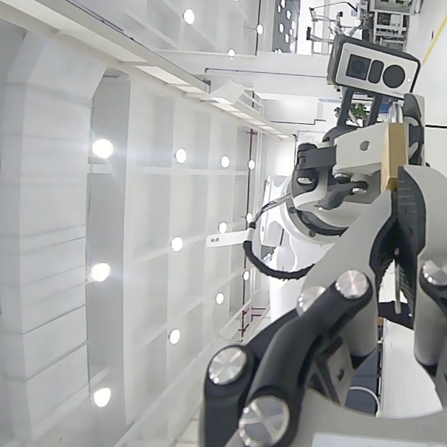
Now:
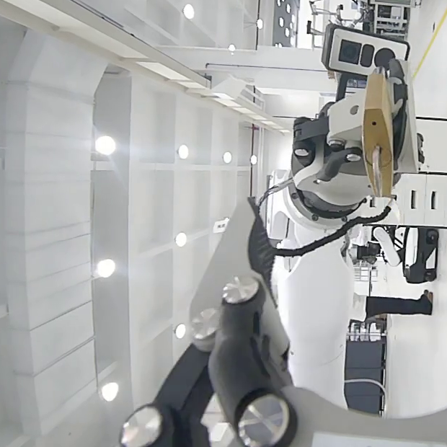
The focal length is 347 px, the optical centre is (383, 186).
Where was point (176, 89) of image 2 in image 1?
[175, 94]
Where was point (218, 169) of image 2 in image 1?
[215, 173]
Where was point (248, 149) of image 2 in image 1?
[246, 154]
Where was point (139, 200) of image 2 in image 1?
[135, 204]
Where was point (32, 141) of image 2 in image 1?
[28, 143]
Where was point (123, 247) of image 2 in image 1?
[118, 251]
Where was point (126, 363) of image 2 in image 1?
[119, 369]
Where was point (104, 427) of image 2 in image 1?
[96, 434]
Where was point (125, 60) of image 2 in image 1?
[124, 63]
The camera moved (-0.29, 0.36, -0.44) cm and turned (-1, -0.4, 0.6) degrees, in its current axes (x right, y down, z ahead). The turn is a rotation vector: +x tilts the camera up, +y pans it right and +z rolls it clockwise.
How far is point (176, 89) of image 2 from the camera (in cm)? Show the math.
Match in image 1: (175, 94)
Lens distortion: too large to triangulate
Estimated depth ≈ 458.8 cm
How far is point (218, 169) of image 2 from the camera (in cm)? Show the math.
Match in image 1: (215, 173)
Lens distortion: small
Without the rotation = (215, 173) rotated by (1, 0.4, -0.6) degrees = (218, 169)
Shift in x = 218 − 218 = 0 px, too small to triangulate
Estimated depth ≈ 604.5 cm
